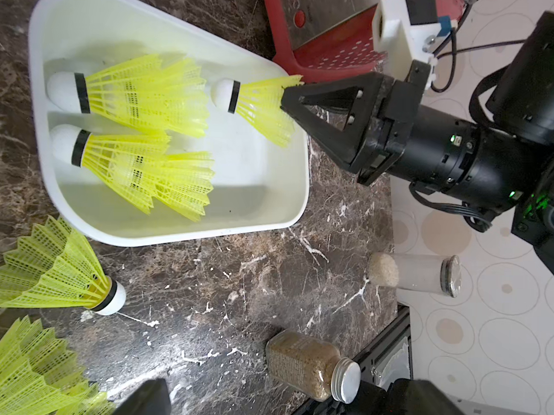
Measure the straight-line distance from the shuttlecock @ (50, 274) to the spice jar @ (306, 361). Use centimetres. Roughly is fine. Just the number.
26

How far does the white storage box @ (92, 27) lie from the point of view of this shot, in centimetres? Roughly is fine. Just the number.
20

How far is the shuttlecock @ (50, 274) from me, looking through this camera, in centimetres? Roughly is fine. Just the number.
17

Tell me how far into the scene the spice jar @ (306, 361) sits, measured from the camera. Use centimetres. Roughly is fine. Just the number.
33

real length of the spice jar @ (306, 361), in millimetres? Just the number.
119

